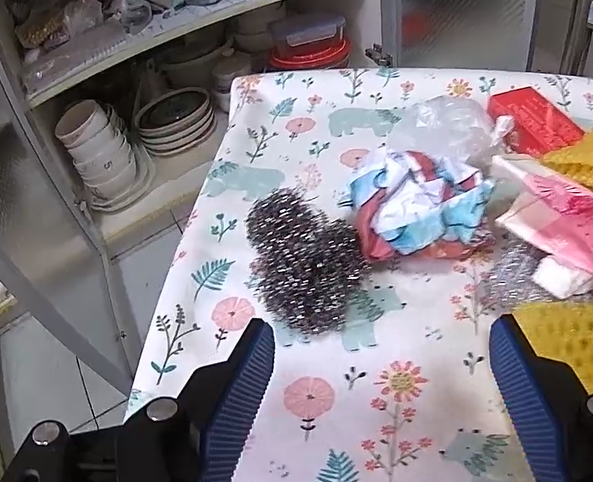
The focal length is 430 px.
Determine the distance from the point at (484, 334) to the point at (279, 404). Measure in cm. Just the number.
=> 10.4
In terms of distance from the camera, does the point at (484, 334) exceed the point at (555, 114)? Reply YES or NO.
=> NO
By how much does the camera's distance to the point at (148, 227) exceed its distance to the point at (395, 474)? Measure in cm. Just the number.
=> 77.7
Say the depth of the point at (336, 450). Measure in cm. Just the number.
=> 17.0
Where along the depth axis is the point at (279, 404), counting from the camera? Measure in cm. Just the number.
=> 18.9
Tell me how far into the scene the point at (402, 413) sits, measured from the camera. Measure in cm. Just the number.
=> 17.5
